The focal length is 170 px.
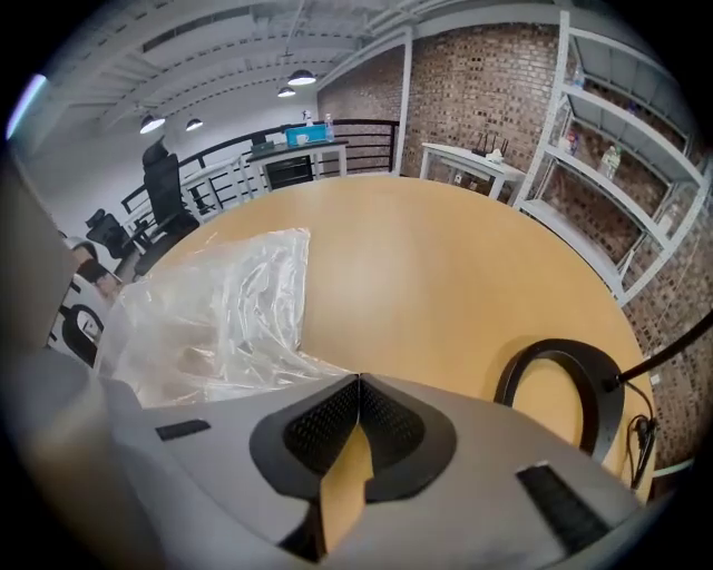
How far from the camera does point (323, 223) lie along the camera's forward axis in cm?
23.8

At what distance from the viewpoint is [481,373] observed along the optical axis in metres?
0.10

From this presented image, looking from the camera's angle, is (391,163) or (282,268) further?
(391,163)

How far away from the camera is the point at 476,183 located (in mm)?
1489

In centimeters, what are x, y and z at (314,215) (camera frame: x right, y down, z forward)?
(-7.1, -11.8, 25.4)

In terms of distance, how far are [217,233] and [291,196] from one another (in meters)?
0.16

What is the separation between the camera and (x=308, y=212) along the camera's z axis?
263mm

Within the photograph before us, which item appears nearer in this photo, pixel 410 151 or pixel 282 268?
pixel 282 268

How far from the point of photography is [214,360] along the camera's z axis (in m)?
0.11

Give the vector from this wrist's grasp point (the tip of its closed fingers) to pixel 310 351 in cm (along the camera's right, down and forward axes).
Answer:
(-2.9, -0.5, 1.3)

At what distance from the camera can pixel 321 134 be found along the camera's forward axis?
110.4 cm

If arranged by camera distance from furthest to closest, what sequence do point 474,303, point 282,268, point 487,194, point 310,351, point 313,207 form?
point 487,194 → point 313,207 → point 282,268 → point 474,303 → point 310,351

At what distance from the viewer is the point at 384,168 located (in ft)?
8.32

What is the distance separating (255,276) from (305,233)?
0.09m

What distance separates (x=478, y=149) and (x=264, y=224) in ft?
5.95

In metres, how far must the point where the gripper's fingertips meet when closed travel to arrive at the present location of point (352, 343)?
0.02

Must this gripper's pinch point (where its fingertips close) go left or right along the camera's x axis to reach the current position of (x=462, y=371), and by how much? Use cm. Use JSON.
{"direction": "right", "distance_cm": 8.3}

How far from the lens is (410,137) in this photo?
1.97m

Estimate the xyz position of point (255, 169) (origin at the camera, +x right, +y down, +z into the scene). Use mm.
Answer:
(-745, -859, 954)

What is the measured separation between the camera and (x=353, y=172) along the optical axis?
2.42 m

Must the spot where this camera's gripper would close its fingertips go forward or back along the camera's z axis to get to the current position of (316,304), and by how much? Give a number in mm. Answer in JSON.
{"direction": "forward", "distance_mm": 40}

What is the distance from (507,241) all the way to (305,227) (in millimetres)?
317

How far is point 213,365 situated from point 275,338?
64 millimetres

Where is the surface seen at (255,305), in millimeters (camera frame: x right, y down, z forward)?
(-96, 17, 143)

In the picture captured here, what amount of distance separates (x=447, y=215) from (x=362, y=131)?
9.117 ft

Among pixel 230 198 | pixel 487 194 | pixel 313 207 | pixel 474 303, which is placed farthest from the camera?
pixel 230 198

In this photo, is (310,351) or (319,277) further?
(319,277)
